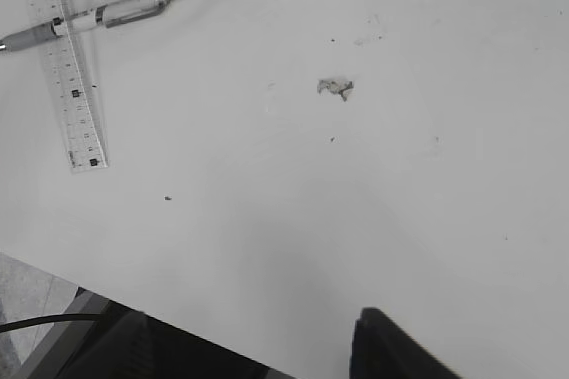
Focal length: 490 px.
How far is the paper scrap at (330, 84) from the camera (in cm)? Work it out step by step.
True size: about 2.2 cm
Edge pixels: (319, 81), (351, 91)
Size in the image = sqrt((351 - 319)^2 + (91 - 81)^2) = 34 px
Depth = focal length * true size / size in the image = 490 * 2.2 / 34 = 31.7 cm
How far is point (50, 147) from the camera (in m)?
0.37
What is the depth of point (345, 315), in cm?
34.6
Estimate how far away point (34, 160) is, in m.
0.37
